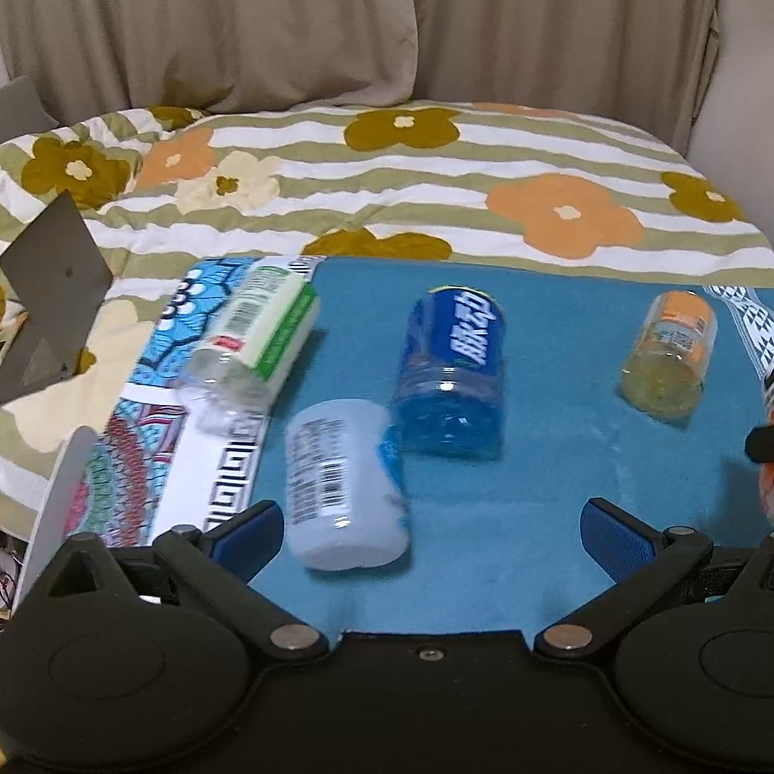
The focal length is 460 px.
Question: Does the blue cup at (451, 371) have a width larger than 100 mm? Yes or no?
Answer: no

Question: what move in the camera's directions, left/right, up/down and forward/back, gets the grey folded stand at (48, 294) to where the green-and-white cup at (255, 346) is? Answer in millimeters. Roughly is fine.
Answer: right by 436; down by 117; back by 213

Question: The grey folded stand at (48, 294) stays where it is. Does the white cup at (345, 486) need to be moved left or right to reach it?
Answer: left

